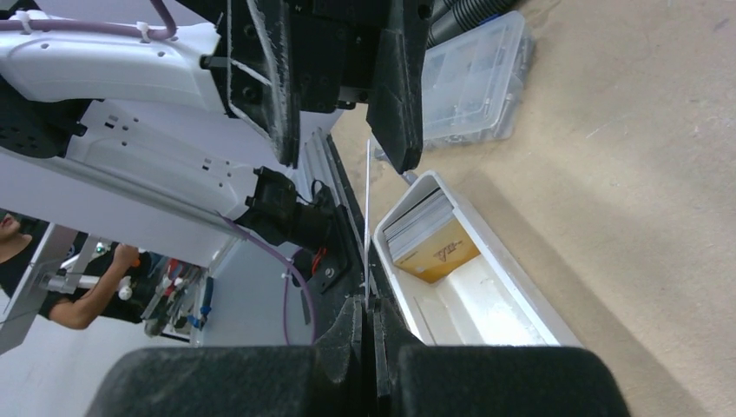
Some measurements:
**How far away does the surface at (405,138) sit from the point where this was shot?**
around 164 mm

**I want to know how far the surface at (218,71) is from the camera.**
around 296 mm

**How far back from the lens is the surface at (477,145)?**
around 428 mm

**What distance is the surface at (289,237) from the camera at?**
around 549 mm

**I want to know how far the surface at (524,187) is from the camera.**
around 360 mm

